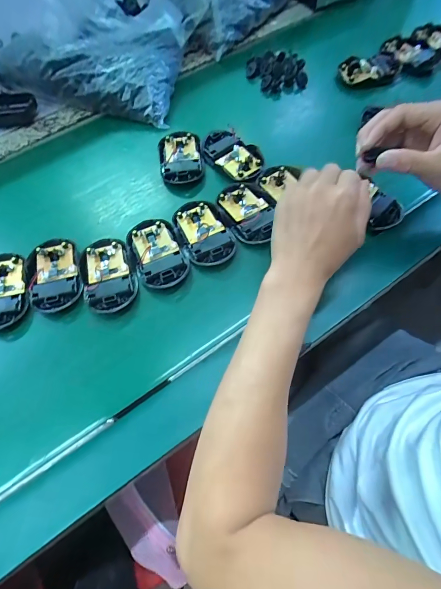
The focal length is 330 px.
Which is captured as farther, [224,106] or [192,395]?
[224,106]

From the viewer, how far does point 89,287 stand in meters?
0.37

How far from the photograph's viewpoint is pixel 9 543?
276 millimetres

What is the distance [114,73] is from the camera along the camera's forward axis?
0.48m

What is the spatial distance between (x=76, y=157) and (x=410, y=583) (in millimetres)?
530

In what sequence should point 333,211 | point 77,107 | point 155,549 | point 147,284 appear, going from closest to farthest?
point 333,211 < point 147,284 < point 155,549 < point 77,107

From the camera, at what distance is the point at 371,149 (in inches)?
12.77

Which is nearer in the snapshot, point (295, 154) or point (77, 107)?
point (77, 107)

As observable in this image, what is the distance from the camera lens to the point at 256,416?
257mm

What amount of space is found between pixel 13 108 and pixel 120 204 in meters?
0.26

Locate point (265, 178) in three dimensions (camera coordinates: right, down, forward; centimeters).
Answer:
(5.7, -14.7, 42.4)

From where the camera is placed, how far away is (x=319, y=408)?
464 mm

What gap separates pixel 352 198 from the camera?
283 millimetres

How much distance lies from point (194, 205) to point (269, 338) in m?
0.21

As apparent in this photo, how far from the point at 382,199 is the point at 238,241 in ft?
0.61

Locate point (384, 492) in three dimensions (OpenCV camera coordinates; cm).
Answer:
(17.9, 21.6, 36.2)

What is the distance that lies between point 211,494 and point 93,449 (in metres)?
0.13

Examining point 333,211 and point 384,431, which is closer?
point 333,211

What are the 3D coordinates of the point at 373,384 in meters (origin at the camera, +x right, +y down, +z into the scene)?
(0.220, 0.129, 0.477)

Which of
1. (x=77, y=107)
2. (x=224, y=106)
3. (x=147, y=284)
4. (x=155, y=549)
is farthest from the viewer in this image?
(x=224, y=106)

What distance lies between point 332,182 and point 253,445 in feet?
0.77

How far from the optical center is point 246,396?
0.863 ft

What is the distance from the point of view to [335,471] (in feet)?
1.37
